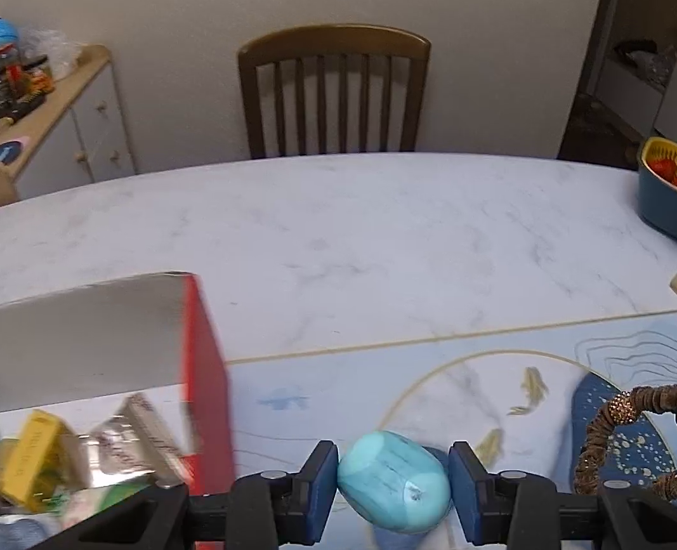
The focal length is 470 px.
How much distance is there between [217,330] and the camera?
39.1 cm

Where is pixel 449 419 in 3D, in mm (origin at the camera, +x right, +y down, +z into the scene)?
(80, 104, 326)

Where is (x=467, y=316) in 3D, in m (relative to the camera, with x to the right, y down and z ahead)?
(0.111, 0.035, 0.400)

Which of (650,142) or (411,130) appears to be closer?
(650,142)

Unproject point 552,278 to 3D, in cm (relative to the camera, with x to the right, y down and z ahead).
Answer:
(20.9, -0.1, 43.6)

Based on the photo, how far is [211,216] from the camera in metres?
0.507

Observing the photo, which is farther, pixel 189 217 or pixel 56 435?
pixel 189 217

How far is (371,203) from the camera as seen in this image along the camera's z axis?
0.518m

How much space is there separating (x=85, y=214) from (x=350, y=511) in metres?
0.466

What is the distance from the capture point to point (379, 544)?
0.260 metres

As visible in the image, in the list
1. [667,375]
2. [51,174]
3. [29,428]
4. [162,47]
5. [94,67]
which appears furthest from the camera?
[162,47]

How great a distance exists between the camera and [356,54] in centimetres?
105.2

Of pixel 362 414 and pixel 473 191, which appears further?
pixel 473 191

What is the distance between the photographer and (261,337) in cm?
38.4

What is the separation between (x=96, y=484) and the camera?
24.6 centimetres

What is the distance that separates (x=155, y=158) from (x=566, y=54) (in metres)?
1.185

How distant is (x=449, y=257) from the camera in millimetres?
454

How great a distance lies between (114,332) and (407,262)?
271 millimetres

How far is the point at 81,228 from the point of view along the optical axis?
0.505 metres

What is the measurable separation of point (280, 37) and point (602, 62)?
99.86 inches

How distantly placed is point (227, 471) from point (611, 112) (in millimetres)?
3097

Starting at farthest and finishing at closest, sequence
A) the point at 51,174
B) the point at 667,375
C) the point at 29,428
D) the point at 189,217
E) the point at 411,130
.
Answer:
the point at 411,130 → the point at 51,174 → the point at 189,217 → the point at 667,375 → the point at 29,428

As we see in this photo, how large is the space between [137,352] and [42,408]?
0.383ft
